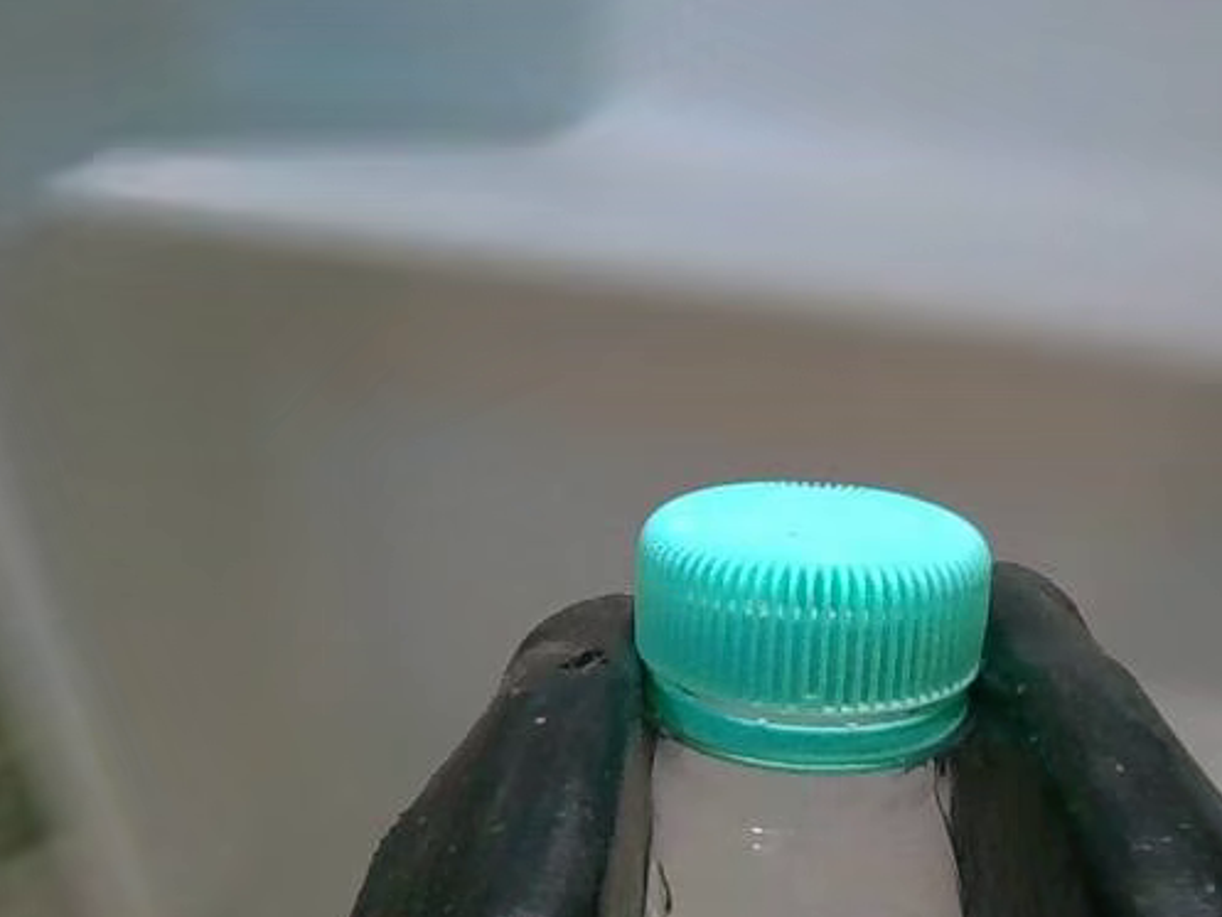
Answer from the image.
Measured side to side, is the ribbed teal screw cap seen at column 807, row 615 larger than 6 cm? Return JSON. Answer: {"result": false}
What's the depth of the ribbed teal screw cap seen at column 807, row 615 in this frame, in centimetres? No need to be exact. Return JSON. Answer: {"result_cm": 7}
